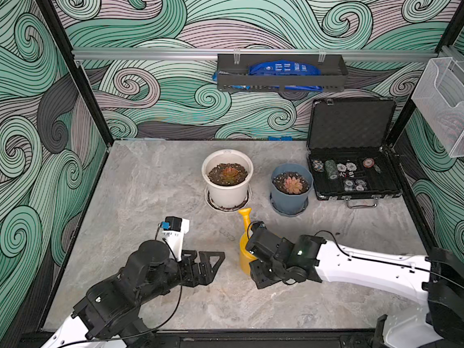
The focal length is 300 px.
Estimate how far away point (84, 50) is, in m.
0.959
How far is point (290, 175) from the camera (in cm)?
101.0
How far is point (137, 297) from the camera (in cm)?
52.5
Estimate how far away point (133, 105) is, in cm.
114.0
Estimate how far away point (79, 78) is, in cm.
101.7
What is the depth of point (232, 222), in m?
0.994
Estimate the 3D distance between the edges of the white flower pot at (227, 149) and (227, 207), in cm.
19.5
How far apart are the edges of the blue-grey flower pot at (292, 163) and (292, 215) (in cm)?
17.5
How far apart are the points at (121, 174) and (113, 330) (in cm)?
71.4
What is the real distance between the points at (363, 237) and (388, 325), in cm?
34.6
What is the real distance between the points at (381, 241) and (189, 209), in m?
0.634
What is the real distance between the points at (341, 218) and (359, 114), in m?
0.380
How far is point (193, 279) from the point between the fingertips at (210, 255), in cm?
10.9
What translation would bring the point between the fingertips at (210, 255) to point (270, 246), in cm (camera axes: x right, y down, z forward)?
13.2, -5.1, -10.7
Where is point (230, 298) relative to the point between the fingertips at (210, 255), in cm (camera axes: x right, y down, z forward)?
4.3, 15.9, 12.2
